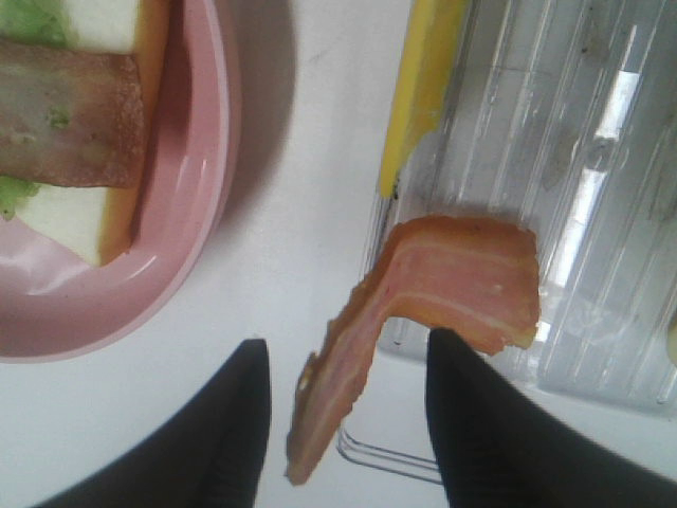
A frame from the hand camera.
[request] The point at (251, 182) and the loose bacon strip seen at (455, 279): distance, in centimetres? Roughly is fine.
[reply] 8 centimetres.
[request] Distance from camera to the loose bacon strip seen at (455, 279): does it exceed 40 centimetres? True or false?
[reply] False.
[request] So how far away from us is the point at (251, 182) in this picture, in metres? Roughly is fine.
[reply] 0.19 metres.
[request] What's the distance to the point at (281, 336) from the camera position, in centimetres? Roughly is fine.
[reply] 21 centimetres.
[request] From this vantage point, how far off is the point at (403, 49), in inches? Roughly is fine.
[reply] 7 inches.
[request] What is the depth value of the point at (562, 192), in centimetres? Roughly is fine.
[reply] 17 centimetres.
